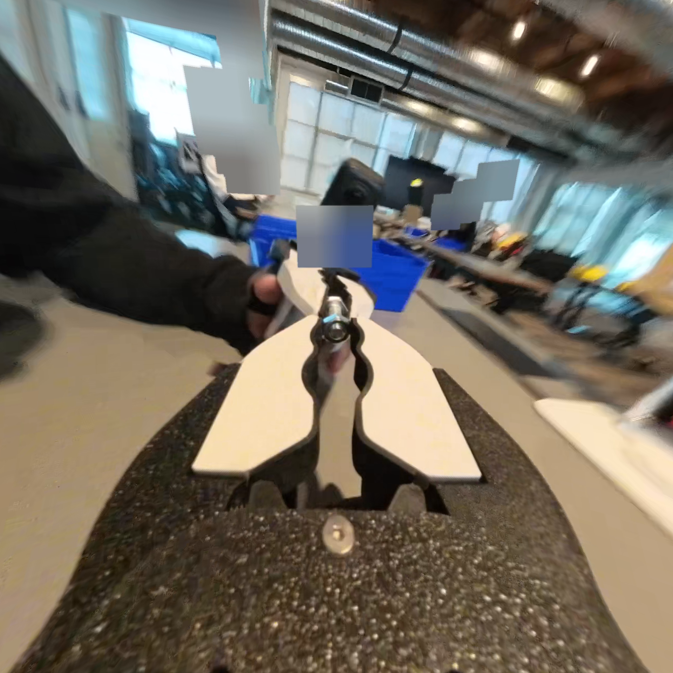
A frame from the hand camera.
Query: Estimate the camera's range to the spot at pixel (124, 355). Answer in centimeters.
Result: 25.6 centimeters or so.
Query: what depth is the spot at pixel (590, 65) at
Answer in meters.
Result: The camera is 3.577 meters from the spot at pixel (590, 65).
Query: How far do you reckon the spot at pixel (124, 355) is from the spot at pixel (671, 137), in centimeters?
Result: Close to 763.6 centimeters.
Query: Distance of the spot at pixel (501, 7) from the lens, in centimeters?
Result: Roughly 317.7 centimeters from the viewpoint.
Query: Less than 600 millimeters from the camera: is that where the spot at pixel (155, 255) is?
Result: yes
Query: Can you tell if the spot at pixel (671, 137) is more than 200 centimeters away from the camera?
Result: yes
